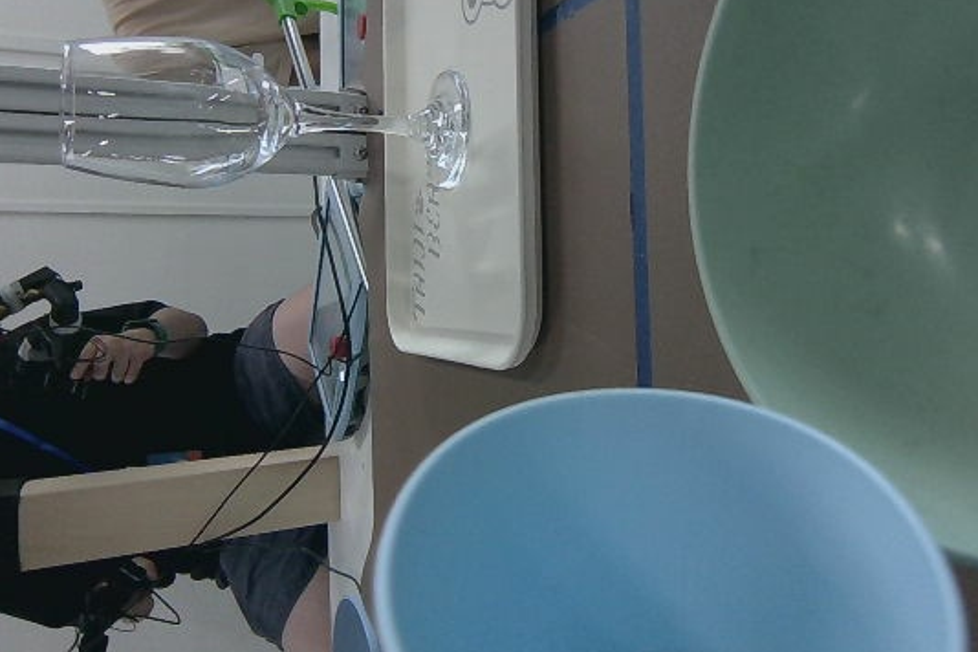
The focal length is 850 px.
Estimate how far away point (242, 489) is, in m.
1.166
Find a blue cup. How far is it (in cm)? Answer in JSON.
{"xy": [594, 526], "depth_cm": 16.5}
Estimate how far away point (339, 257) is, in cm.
109.8
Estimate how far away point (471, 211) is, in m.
0.470
